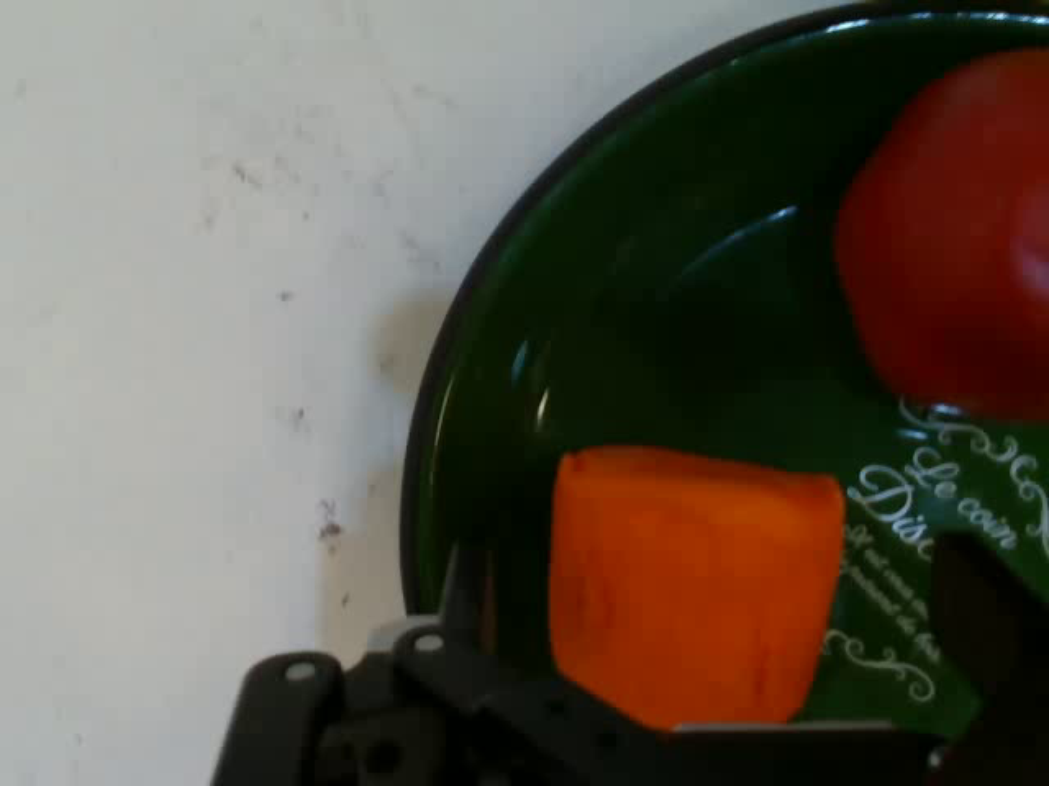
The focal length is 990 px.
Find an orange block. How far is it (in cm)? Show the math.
Position in the image: (689, 573)
Opposite edges: (550, 572), (827, 612)
Size in pixels = √((827 − 550)² + (612 − 572)²) = 280 px
Actual size ≈ 5.4 cm
Depth = focal length × actual size ÷ size in pixels = 990 × 5.4 ÷ 280 = 19.1 cm
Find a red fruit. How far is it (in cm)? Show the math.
Position in the image: (951, 244)
Opposite edges: (941, 81), (941, 402)
Size in pixels = 402 − 81 = 321 px
Actual size ≈ 6.6 cm
Depth = focal length × actual size ÷ size in pixels = 990 × 6.6 ÷ 321 = 20.4 cm
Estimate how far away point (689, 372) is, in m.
0.241
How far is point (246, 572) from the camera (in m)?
0.257
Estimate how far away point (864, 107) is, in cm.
22.6
